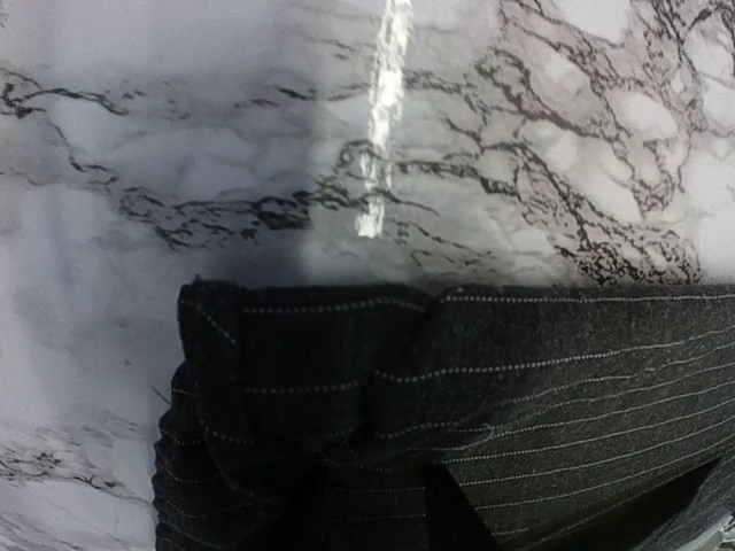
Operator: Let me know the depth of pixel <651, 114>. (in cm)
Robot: About 7 cm.
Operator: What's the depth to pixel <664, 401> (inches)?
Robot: 4 in or so.
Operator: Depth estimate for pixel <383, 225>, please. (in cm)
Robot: Estimated at 7 cm.
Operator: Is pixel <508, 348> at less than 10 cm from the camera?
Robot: Yes
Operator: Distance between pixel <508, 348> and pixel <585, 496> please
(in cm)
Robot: That's roughly 8 cm.
